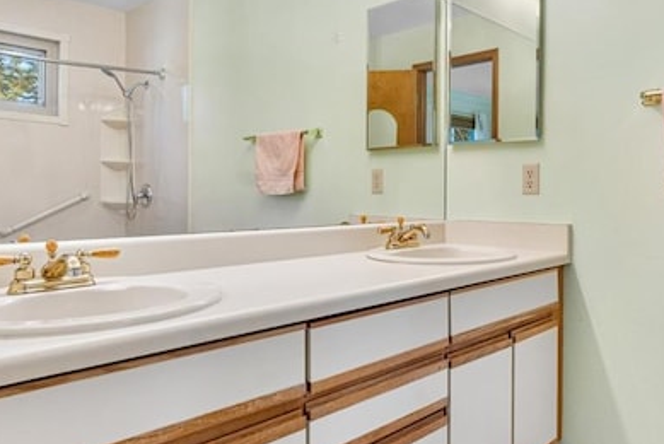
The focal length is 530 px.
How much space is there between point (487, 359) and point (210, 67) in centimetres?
115

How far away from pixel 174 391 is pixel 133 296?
0.38 meters

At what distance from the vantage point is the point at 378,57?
207 cm

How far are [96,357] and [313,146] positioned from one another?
1.17 meters

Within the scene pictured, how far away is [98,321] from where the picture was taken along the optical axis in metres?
0.86

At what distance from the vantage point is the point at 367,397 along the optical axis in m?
1.19

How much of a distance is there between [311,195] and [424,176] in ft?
1.87

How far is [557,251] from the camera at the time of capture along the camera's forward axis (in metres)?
1.82

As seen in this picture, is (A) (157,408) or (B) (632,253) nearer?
(A) (157,408)

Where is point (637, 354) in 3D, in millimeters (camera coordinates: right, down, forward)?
(1029, 446, 1685)

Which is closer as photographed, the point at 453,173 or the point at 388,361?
the point at 388,361

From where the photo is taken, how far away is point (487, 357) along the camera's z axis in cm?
150

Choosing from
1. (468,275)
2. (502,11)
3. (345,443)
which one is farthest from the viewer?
(502,11)

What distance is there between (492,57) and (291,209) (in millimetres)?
1030

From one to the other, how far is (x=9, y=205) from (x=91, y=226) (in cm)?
17

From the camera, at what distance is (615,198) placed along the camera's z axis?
1.70 m

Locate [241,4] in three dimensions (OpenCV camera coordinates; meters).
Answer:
(-0.27, -0.66, 1.61)

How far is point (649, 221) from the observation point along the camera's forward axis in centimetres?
162

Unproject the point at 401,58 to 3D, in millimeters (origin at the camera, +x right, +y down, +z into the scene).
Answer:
(294, -675, 2129)

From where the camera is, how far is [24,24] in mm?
1235

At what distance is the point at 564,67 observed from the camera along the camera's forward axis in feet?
5.95

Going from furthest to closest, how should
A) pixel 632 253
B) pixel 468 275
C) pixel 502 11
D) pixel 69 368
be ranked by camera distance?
pixel 502 11
pixel 632 253
pixel 468 275
pixel 69 368

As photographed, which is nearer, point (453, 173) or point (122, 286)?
point (122, 286)
